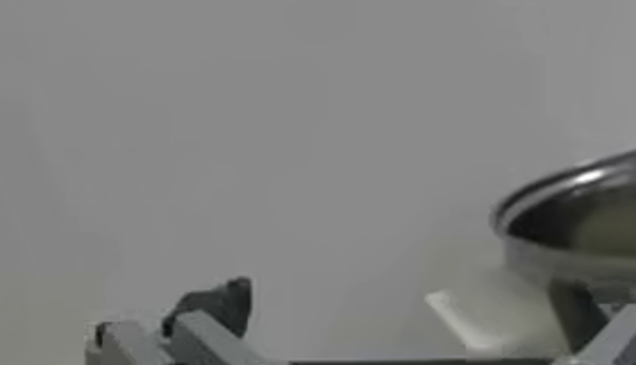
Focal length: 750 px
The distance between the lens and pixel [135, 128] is 0.624 metres.
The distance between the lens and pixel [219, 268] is 0.645 metres.
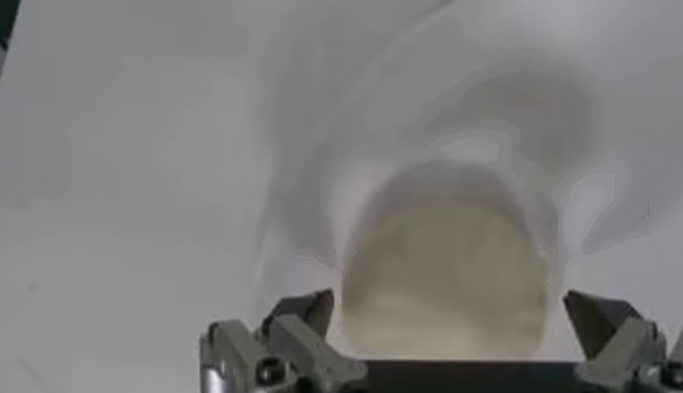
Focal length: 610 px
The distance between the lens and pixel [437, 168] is 0.248 metres.
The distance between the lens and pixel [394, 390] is 0.153 metres.
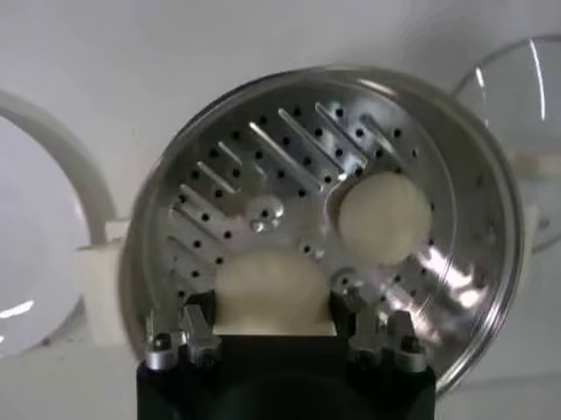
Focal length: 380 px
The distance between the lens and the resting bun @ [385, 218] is 0.298 metres.
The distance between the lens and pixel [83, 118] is 0.404 metres.
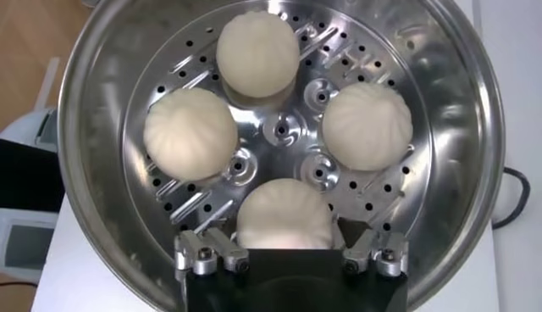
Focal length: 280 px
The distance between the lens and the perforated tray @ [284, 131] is 0.254 metres.
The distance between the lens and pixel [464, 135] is 0.202 metres.
